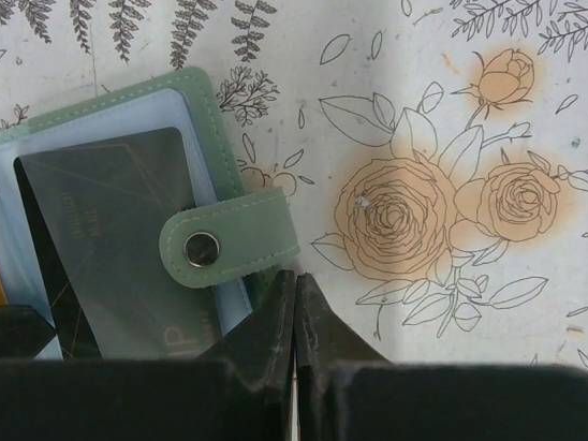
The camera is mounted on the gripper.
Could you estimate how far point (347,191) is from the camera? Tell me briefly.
The depth of point (347,191) is 15.1 centimeters.
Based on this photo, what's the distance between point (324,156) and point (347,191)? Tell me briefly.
The estimated distance from point (347,191) to point (324,156) is 1.4 centimeters.
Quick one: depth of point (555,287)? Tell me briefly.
From the lens, point (555,287) is about 15.4 centimeters away.
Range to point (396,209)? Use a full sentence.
From the look of it, point (396,209) is 15.2 centimeters from the camera.
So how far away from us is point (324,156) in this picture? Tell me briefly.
In camera coordinates, point (324,156) has a depth of 15.1 centimeters.
